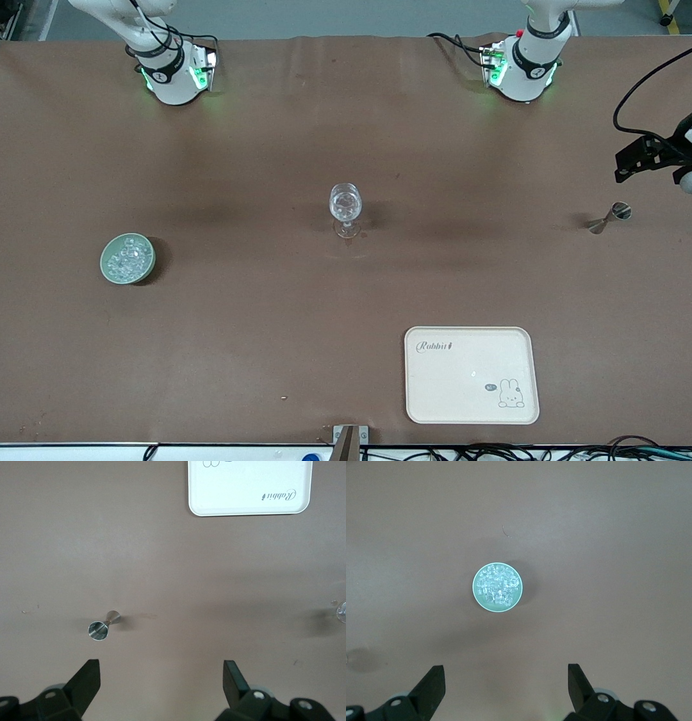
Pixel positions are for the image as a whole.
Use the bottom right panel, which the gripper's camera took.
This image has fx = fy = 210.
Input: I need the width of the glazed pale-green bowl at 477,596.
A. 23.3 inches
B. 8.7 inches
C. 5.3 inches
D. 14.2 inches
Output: C.
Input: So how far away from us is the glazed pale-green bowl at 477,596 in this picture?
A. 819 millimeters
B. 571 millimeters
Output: B.
